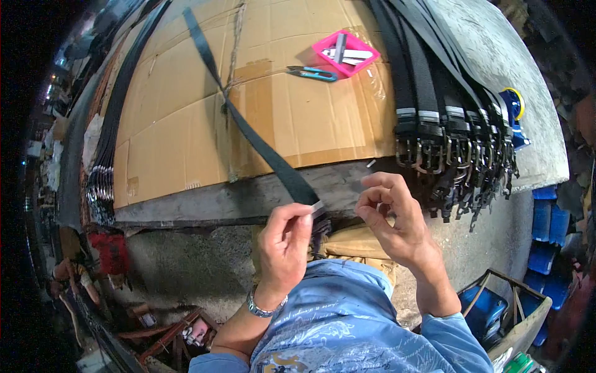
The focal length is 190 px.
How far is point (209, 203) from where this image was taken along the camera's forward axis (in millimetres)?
342

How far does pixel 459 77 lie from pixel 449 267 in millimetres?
1293

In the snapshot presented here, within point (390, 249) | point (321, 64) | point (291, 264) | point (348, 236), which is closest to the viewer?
point (390, 249)

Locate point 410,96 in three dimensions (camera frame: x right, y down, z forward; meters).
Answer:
(0.174, -0.174, 0.284)

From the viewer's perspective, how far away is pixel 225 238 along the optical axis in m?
1.148

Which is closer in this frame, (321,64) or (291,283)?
(291,283)

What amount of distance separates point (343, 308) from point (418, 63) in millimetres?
472

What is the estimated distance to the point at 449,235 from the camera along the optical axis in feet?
3.375

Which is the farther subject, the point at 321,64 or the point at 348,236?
the point at 348,236

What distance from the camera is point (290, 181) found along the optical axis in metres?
0.263

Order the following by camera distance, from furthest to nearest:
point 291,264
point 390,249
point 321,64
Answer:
1. point 321,64
2. point 291,264
3. point 390,249

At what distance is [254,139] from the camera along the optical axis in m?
0.295

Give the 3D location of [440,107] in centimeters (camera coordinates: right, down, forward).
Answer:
(21.4, -14.4, 25.0)

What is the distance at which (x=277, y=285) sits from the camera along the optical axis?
0.229 metres

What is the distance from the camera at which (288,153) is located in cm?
31.7

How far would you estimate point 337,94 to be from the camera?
1.031 ft

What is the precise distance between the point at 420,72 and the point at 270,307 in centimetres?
47.5

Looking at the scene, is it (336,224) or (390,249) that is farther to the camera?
(336,224)

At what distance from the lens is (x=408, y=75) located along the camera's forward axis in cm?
28.0

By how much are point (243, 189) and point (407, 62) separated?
1.334ft

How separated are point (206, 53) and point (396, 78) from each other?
1.496ft

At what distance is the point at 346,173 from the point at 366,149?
0.056 meters

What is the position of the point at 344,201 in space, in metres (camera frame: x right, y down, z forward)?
(0.051, 0.016, 0.322)
